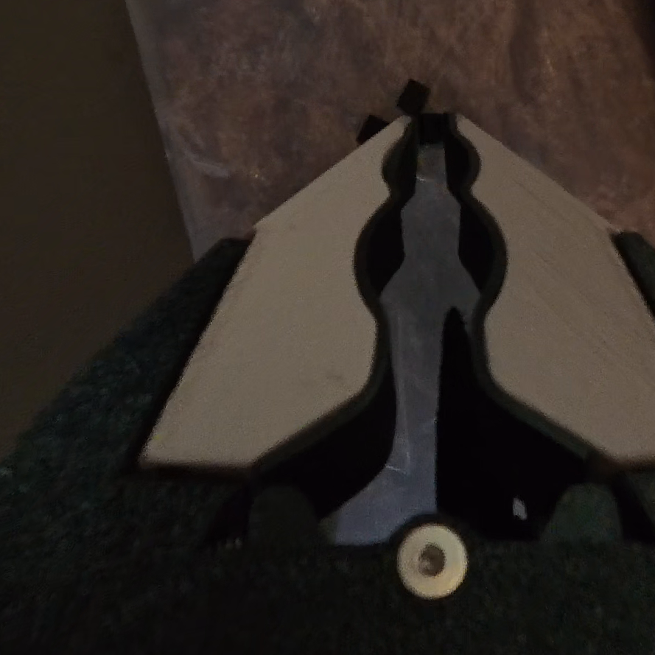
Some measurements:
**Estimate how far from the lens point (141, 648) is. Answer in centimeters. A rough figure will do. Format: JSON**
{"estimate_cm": 6}

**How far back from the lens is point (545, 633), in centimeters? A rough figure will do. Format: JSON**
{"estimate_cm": 5}

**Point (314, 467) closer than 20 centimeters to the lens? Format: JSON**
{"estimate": true}

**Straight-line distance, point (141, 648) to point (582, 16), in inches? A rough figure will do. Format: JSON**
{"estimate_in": 6}

